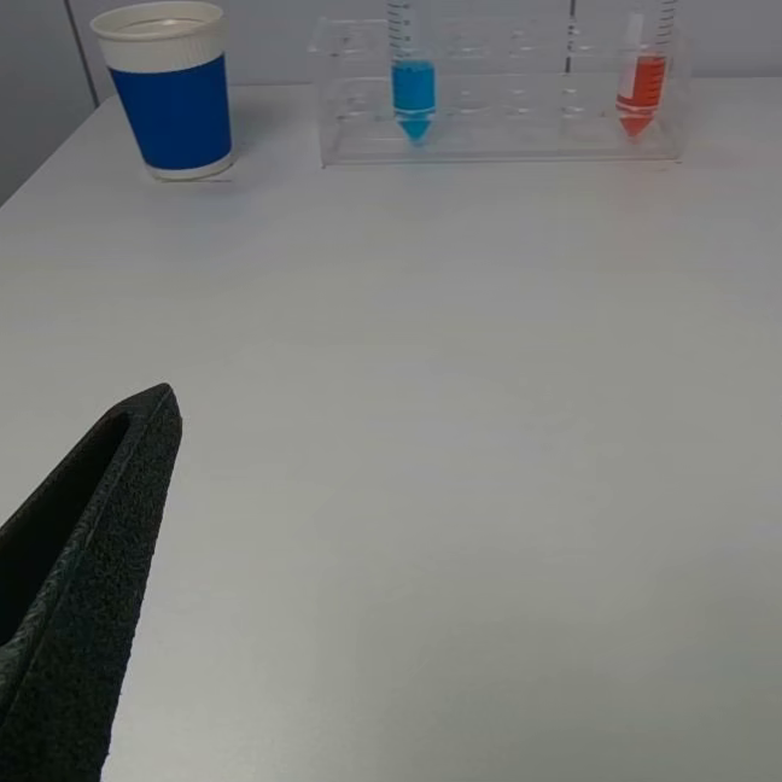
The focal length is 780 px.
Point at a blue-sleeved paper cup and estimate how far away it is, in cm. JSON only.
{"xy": [159, 38], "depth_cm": 43.9}
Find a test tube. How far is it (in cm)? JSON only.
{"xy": [412, 64], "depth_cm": 50.1}
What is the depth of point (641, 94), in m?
0.507
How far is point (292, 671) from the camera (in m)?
0.236
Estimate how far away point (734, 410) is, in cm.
32.2
